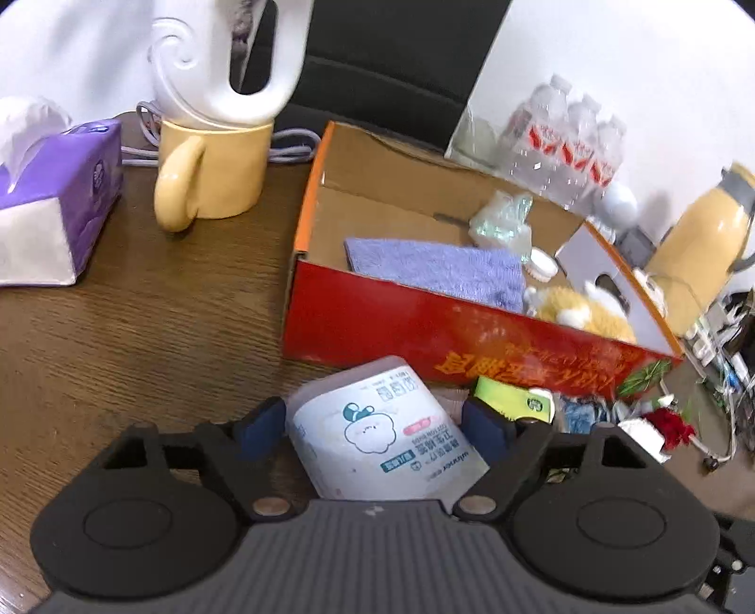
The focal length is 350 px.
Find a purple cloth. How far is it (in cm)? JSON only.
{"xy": [481, 276], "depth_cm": 26.6}
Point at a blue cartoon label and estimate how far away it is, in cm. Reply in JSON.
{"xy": [371, 431], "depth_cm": 12.2}
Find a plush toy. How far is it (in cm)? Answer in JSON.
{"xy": [599, 314], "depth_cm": 24.2}
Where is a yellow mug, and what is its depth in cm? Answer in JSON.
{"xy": [211, 175], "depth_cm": 22.8}
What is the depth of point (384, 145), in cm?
32.3
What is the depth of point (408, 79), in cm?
33.0
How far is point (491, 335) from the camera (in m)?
0.182
